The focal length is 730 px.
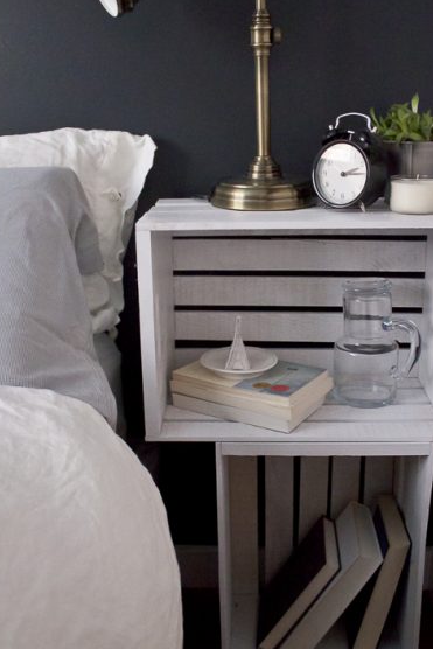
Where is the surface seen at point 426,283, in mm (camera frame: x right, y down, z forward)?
(443, -87, 1532)

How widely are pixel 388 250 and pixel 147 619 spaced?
3.21 feet

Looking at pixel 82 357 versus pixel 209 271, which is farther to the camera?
pixel 209 271

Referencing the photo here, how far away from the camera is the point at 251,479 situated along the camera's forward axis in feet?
5.42

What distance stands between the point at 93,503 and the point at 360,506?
0.96 m

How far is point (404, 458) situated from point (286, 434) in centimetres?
38

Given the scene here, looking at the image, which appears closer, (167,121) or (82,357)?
(82,357)

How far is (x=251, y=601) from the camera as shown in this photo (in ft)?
5.63

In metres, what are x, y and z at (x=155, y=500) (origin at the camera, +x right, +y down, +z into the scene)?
(-0.08, 0.24, 1.01)

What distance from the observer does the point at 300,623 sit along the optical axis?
152 cm

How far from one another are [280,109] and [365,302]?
446 mm

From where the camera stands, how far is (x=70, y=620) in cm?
72

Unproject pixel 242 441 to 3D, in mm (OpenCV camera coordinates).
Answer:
(47, 212, 1335)

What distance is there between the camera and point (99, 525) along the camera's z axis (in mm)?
821

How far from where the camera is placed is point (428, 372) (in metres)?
1.47

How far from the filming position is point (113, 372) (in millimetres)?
1474

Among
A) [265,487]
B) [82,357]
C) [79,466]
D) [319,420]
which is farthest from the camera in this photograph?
[265,487]

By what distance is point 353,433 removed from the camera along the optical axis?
132 centimetres

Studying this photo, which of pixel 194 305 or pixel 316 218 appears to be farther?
pixel 194 305

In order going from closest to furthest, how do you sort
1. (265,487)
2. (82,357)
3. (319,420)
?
(82,357) < (319,420) < (265,487)

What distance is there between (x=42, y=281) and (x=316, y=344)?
673 millimetres

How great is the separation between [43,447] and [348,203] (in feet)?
2.36

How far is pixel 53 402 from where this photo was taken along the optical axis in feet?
3.23
